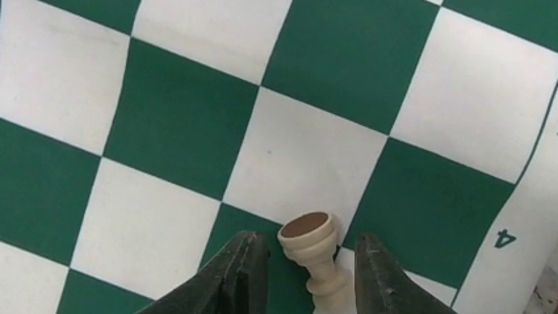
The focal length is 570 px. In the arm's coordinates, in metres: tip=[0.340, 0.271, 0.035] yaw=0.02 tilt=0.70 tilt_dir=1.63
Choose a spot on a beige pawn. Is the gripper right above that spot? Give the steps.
Beige pawn: pixel (307, 234)
Spot straight below the gripper: (310, 235)
Error right in the image ≈ 0.000 m
Error up in the image ≈ 0.001 m
Image right, in the arm's axes = (cos(yaw), sin(yaw)) = (cos(0.02), sin(0.02)) = (1.000, 0.020)
Image up, in the arm's axes = (-sin(yaw), cos(yaw)) = (-0.020, 1.000)
Move = error right × image right + error up × image up = 0.000 × (1.000, 0.020) + 0.001 × (-0.020, 1.000) = (0.000, 0.001) m
New position = tip + move = (0.340, 0.271) + (0.000, 0.001) = (0.340, 0.272) m
Distance to move = √(0.000² + 0.001²) = 0.001 m
Lined up (within 0.02 m)? 0.001 < 0.02, so yes
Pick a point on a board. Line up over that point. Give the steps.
Board: pixel (122, 55)
Spot straight below the gripper: (310, 235)
Error right in the image ≈ -0.051 m
Error up in the image ≈ 0.050 m
Image right, in the arm's axes = (cos(yaw), sin(yaw)) = (cos(0.02), sin(0.02)) = (1.000, 0.020)
Image up, in the arm's axes = (-sin(yaw), cos(yaw)) = (-0.020, 1.000)
Move = error right × image right + error up × image up = -0.051 × (1.000, 0.020) + 0.050 × (-0.020, 1.000) = (-0.052, 0.049) m
New position = tip + move = (0.340, 0.271) + (-0.052, 0.049) = (0.288, 0.320) m
Distance to move = √((-0.052)² + 0.049²) = 0.071 m
Lined up before moving (within 0.02 m)? 0.071 ≥ 0.02, so no
